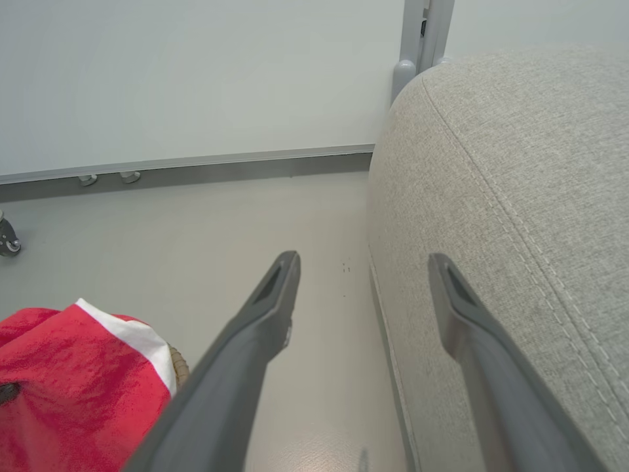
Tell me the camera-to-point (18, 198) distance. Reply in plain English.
The camera sees point (18, 198) at a depth of 80.6 centimeters.
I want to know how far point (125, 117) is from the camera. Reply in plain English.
From the lens, point (125, 117) is about 65.3 centimeters away.
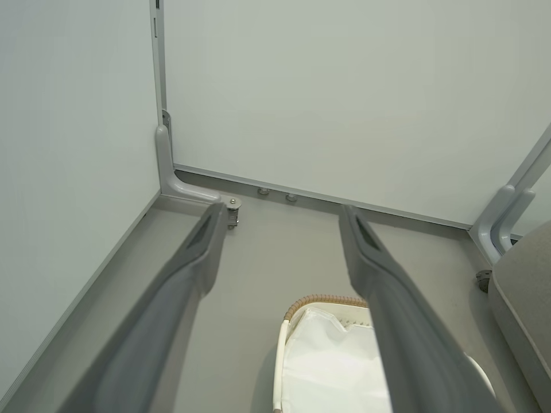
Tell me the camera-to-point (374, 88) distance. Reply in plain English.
The camera sees point (374, 88) at a depth of 71.4 centimeters.
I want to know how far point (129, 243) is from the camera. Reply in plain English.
From the lens, point (129, 243) is about 73.6 centimeters away.
